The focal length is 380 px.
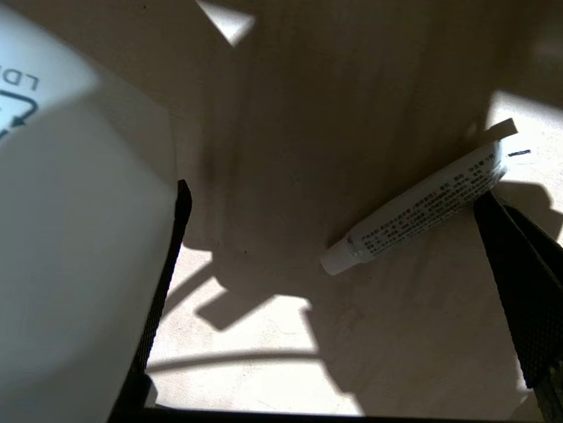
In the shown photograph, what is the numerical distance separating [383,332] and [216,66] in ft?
0.360

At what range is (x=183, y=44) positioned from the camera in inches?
4.26

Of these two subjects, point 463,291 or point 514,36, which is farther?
point 463,291

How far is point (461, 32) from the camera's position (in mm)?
94

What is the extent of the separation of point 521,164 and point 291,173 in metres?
0.068

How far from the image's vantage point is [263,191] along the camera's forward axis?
126 mm

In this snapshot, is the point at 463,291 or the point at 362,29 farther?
the point at 463,291

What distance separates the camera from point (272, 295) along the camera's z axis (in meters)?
0.145

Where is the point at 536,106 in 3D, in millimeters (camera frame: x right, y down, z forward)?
(69, -29, 99)

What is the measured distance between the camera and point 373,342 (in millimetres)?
145

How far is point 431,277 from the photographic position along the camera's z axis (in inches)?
4.99

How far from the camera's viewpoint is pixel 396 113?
10.5 centimetres

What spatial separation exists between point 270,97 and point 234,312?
0.284ft

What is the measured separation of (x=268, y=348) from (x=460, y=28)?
0.133m

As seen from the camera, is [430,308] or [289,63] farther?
[430,308]

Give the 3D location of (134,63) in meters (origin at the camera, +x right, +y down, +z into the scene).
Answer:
(-0.043, -0.044, 0.114)

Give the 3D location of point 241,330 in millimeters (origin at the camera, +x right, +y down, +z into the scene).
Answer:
(-16, 49, 156)

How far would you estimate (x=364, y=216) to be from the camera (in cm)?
12.2

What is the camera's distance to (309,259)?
134 millimetres

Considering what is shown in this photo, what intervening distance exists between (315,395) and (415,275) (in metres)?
0.077
